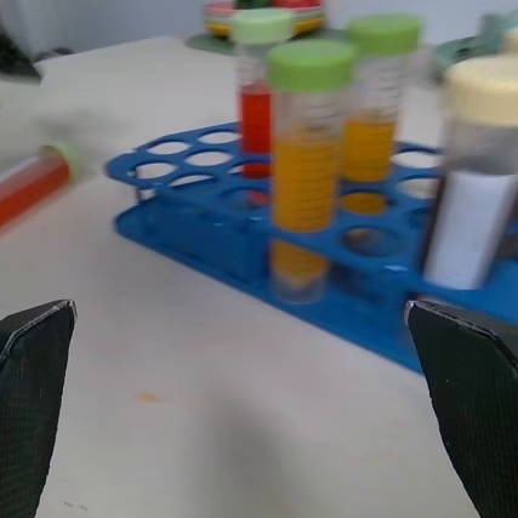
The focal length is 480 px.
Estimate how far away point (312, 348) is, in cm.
22.0
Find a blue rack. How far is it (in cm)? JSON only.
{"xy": [194, 215], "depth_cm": 25.4}
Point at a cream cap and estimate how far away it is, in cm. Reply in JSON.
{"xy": [507, 90], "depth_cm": 13.6}
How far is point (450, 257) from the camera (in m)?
0.17
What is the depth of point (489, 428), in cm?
7.2
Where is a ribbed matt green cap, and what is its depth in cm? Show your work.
Position in the image: (302, 66)
Opposite edges: (269, 66), (354, 66)
Span in pixels = 354 - 269 = 85 px
Physical span ≈ 3.1 cm
Distance = focal length × physical span / span in pixels = 480 × 3.1 / 85 = 17.5 cm
